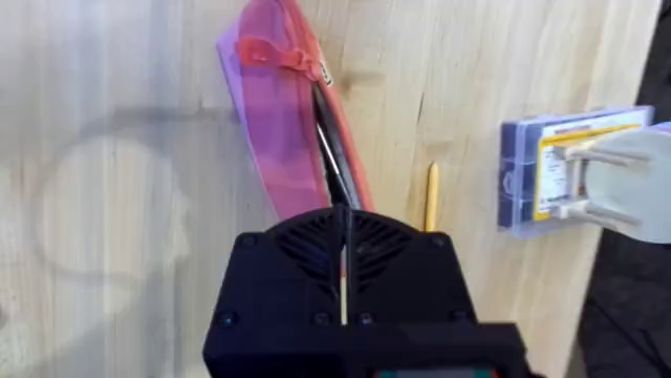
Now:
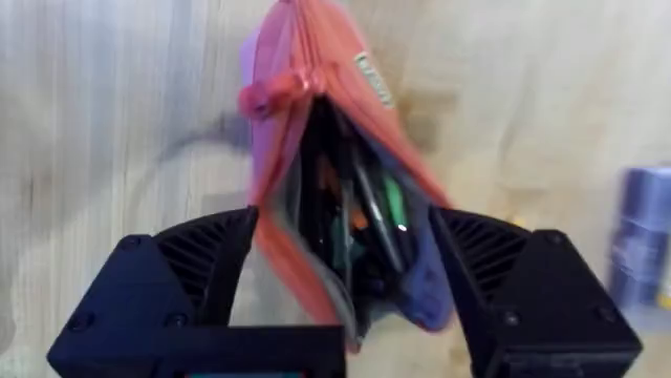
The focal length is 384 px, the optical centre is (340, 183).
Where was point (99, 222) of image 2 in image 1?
[91, 199]
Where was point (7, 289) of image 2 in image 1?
[2, 271]
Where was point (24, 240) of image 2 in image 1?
[17, 223]
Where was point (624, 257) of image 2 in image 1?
[508, 187]
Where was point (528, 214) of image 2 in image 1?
[441, 162]
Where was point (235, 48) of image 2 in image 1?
[207, 41]
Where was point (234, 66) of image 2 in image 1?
[207, 56]
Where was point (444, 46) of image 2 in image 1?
[371, 36]
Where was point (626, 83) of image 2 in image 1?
[496, 60]
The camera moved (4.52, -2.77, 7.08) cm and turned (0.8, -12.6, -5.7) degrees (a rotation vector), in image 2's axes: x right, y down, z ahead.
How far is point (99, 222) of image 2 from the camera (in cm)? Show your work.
Match in image 1: (91, 199)
Lens distortion: small
With the camera's turn undone = (91, 199) rotated by (-0.8, 12.6, 5.7) degrees = (197, 184)
Parallax in x = 197 - 99 = 98 px
Pixels from centre = 197 - 340 = -143 px
Depth = (focal length × move right - pixels from centre × move ahead) / parallax = (384 × 4.52 - (-143) × 7.08) / 98 = (1735.68 - (-1012.44)) / 98 = 2748.12 / 98 = 28.0 cm
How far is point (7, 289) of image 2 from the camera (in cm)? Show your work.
Match in image 1: (2, 271)
Lens distortion: small
With the camera's turn undone = (2, 271) rotated by (-0.8, 12.6, 5.7) degrees = (123, 238)
Parallax in x = 123 - 7 = 116 px
Pixels from centre = 123 - 340 = -217 px
Depth = (focal length × move right - pixels from centre × move ahead) / parallax = (384 × 4.52 - (-217) × 7.08) / 116 = (1735.68 - (-1536.36)) / 116 = 3272.04 / 116 = 28.2 cm
